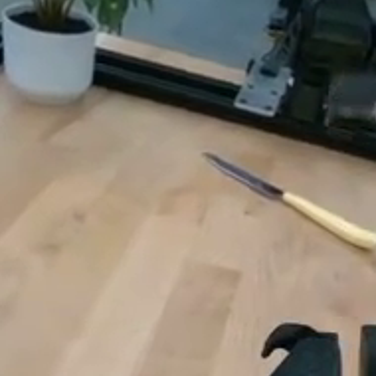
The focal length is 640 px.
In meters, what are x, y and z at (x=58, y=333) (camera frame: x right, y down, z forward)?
(-0.085, 0.098, 0.441)

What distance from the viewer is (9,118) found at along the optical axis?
2.271ft

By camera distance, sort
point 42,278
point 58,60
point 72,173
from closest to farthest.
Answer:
point 42,278 < point 72,173 < point 58,60

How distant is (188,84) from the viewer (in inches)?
32.03

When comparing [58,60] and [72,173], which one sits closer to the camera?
[72,173]

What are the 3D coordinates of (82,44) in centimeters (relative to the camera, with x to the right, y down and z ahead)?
(-10.7, -14.8, 70.6)

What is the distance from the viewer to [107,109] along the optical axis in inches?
29.30

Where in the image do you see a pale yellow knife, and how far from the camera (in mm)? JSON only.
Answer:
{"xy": [295, 204], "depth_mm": 622}

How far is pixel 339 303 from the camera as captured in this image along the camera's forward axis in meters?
0.51

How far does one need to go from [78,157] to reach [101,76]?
0.18 meters

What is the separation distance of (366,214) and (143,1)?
316mm

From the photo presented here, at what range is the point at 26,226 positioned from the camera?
0.54 metres

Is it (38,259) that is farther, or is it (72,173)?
(72,173)

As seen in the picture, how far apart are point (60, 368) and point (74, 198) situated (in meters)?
0.20

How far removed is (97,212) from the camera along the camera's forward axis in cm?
57.2

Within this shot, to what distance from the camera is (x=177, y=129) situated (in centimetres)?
73.4

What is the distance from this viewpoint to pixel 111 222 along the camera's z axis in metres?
0.56

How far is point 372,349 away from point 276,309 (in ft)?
1.35
